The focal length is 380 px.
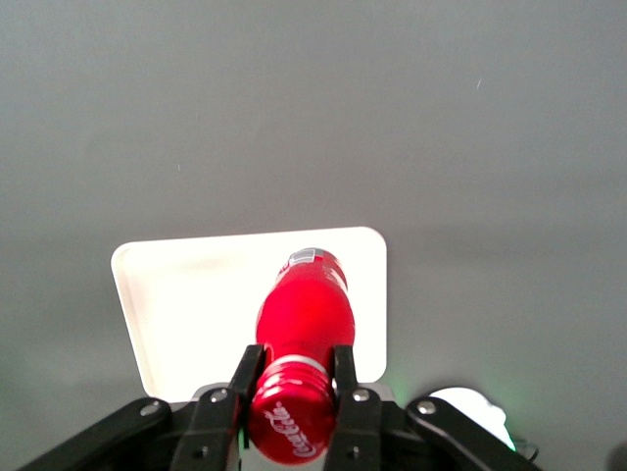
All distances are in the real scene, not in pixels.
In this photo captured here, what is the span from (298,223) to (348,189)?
0.081 meters

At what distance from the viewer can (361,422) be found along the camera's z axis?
9.6 cm

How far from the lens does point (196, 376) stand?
59.8 centimetres

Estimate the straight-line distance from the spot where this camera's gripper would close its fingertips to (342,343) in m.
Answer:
0.022

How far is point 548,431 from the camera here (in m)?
0.620

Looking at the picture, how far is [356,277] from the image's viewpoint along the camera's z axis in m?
0.528

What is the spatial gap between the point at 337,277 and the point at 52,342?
1.837ft

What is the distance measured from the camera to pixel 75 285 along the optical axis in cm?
54.9

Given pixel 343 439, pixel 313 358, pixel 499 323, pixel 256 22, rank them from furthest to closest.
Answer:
pixel 499 323 → pixel 256 22 → pixel 313 358 → pixel 343 439

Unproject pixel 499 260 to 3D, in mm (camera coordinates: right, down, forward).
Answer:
(253, 34, 525)

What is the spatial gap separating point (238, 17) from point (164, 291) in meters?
0.376

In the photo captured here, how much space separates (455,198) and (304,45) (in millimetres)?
270

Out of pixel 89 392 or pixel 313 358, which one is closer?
pixel 313 358

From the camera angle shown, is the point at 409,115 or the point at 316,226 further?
the point at 316,226

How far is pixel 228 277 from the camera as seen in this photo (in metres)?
0.537

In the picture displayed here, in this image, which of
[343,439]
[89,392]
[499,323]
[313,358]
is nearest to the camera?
[343,439]

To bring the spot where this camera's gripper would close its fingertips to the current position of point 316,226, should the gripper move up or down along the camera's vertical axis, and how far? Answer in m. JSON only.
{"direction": "up", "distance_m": 0.067}

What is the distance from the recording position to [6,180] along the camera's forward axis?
49.6 centimetres

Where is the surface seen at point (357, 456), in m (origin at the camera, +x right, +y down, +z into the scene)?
(0.008, 0.045, 0.077)

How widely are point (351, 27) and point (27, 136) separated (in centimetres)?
42.7

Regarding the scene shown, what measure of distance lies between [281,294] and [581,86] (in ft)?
1.578

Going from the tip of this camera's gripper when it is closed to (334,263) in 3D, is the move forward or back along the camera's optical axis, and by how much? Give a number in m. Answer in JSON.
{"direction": "forward", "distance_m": 0.139}

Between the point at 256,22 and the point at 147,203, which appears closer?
the point at 256,22

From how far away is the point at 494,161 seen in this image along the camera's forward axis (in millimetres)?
484

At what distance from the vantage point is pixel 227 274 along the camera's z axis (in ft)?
1.758

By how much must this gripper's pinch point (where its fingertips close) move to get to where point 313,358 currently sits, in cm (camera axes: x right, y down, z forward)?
(0.8, -0.7, -1.4)

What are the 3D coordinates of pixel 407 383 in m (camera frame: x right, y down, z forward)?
(0.140, 0.231, 0.591)
